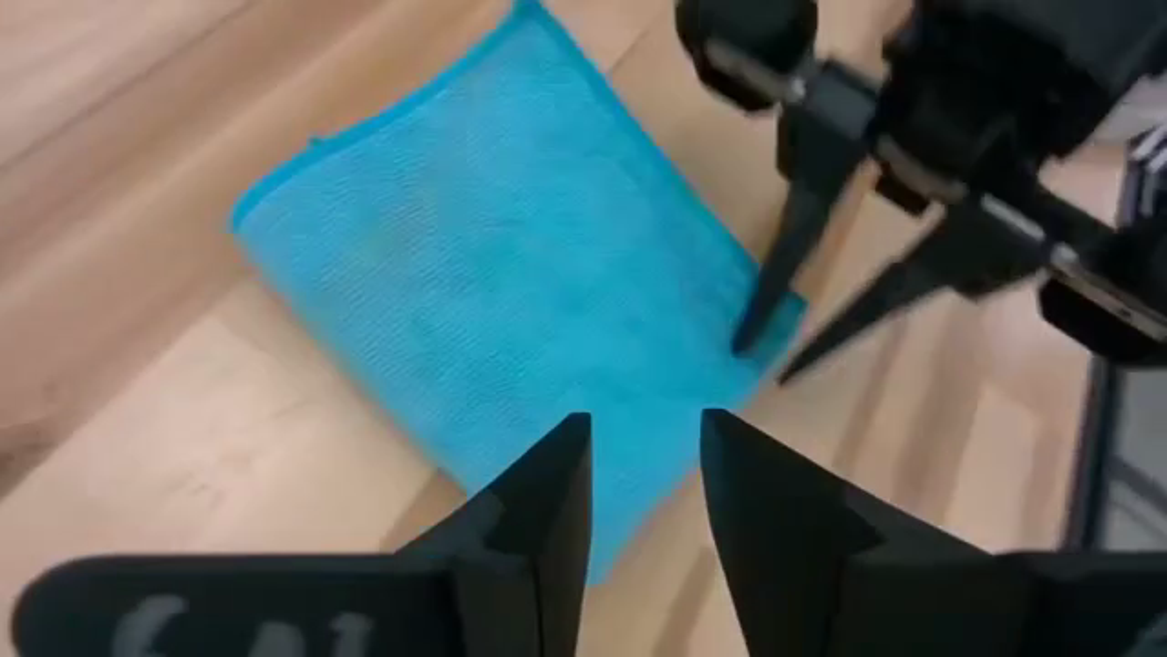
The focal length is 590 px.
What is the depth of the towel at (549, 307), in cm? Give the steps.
Real size ≈ 16.7 cm
Endpoints: (380, 115), (691, 468)
Size in pixels = sqrt((691 - 380)^2 + (468 - 115)^2) = 470 px
Depth = focal length * real size / size in pixels = 590 * 16.7 / 470 = 21.0 cm
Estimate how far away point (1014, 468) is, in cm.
25.7
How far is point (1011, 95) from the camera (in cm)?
16.3
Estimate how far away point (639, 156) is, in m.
0.240
